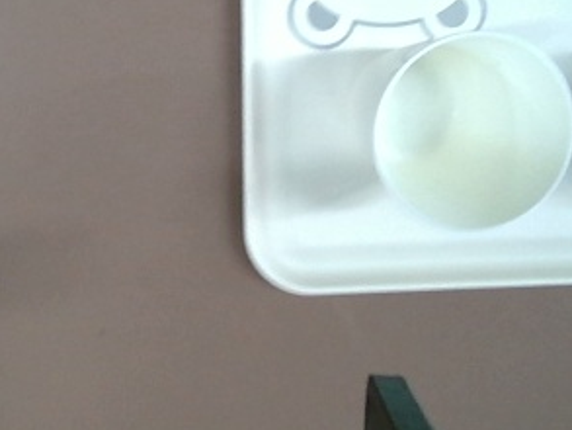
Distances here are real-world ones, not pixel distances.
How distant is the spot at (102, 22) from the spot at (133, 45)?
~1.8 centimetres
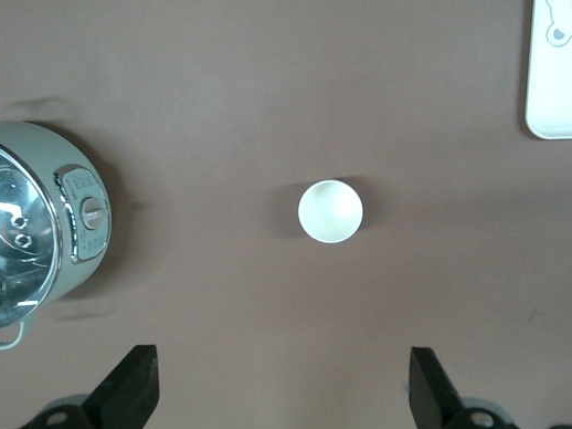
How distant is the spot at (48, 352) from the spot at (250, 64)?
~53.9 centimetres
